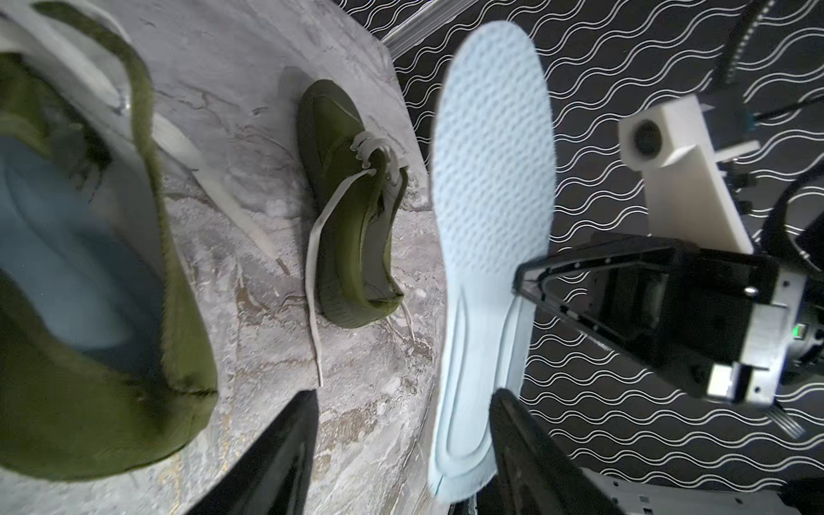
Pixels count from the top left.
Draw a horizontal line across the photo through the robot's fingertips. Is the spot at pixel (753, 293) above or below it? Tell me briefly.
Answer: In the photo, the spot at pixel (753, 293) is above the robot's fingertips.
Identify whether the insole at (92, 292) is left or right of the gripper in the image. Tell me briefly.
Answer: The insole at (92, 292)? left.
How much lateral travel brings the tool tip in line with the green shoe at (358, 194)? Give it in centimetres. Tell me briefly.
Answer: That's 4.4cm left.
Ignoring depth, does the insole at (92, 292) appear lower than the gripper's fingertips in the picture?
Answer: No.
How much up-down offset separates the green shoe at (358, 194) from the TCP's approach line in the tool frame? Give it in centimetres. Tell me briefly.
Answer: The green shoe at (358, 194) is 0.5cm up.
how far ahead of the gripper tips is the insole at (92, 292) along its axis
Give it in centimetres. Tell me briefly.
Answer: Approx. 5.1cm.
